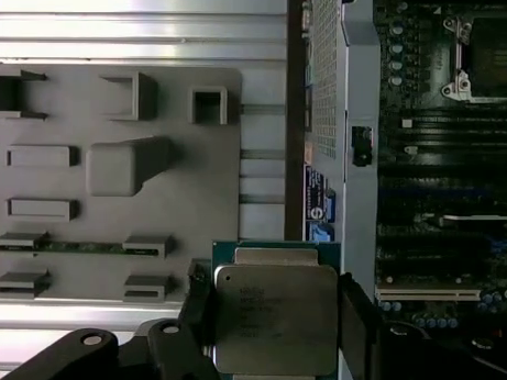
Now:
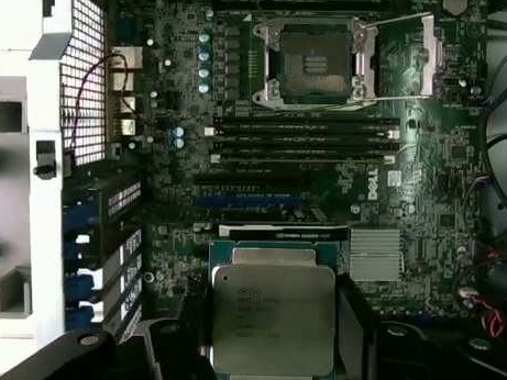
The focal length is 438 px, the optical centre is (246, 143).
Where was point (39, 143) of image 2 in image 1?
[354, 129]
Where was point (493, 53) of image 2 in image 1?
out of view
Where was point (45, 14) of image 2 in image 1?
[343, 1]
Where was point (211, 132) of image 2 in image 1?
[409, 124]
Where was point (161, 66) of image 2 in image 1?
hidden
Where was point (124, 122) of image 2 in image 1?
hidden
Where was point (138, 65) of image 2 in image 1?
hidden
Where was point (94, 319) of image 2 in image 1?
hidden
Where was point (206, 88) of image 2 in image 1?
[399, 80]
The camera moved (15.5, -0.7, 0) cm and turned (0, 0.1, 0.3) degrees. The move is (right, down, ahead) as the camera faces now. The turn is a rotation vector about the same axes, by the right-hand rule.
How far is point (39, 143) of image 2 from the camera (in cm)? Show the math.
Match in image 1: (354, 129)
Lens distortion: small
With the camera's turn undone = (354, 129) rotated by (0, -0.1, -0.3) degrees = (353, 128)
Disparity in x = 353 - 39 = 314 px
Pixels from centre = 353 - 246 = 107 px
Depth = (focal length * move right - pixels from centre * move ahead) / disparity = (438 * 15.5 - 107 * 0) / 314 = (6789 - 0) / 314 = 6789 / 314 = 21.6 cm
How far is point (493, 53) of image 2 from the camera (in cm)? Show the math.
Match in image 1: out of view, so can't triangulate
Estimated depth: about 36.6 cm
